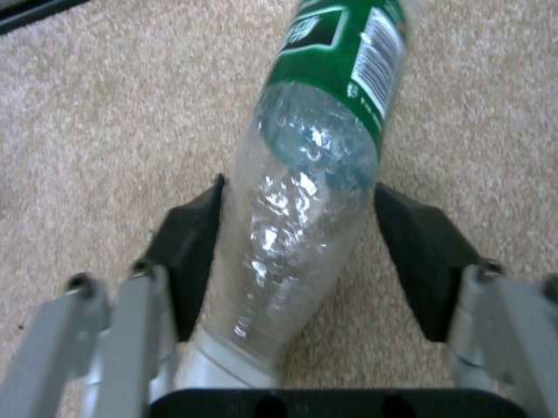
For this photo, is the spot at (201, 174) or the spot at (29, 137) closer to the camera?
The spot at (201, 174)
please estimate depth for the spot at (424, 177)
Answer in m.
0.146 metres
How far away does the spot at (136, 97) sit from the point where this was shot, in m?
0.193 metres
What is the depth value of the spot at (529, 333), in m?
0.062 metres
